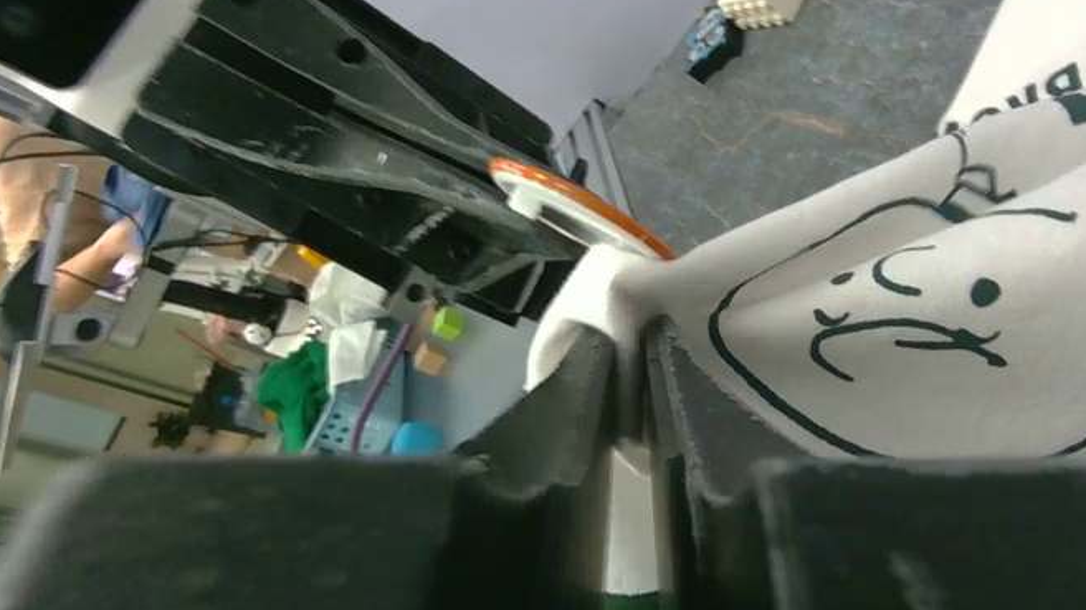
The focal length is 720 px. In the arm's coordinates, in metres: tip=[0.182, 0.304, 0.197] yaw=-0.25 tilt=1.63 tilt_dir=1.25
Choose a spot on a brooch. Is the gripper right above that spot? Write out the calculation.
Brooch: pixel (579, 204)
Going straight down, the gripper lands at: (1067, 551)
Error right in the image: about 0.006 m, ignoring height (the point only appears left of the landing spot because of the viewpoint)
Error up in the image: about 0.019 m
Image right, in the arm's axes = (cos(yaw), sin(yaw)) = (cos(-0.25), sin(-0.25)) = (0.969, -0.247)
Image up, in the arm's axes = (-sin(yaw), cos(yaw)) = (0.247, 0.969)
Move = error right * image right + error up * image up = 0.006 * (0.969, -0.247) + 0.019 * (0.247, 0.969) = (0.011, 0.017) m
Goal = tip + move = (0.182, 0.304) + (0.011, 0.017) = (0.193, 0.321) m
Distance to move = sqrt(0.011^2 + 0.017^2) = 0.02025 m
Lined up (within 0.02 m)? 0.02025 >= 0.02, so no
